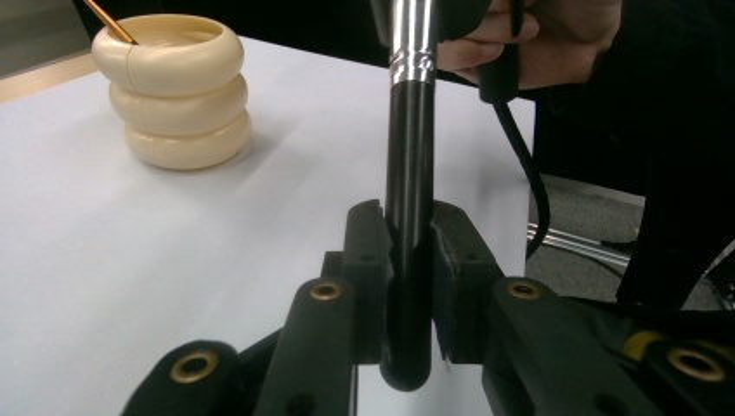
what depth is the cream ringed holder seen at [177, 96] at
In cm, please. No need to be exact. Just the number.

27

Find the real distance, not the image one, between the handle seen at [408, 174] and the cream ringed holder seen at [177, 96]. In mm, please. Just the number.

243

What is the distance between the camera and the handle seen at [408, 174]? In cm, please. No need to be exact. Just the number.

9

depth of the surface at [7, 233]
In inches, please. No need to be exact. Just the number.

10

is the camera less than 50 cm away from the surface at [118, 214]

Yes

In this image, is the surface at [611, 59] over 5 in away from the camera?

Yes

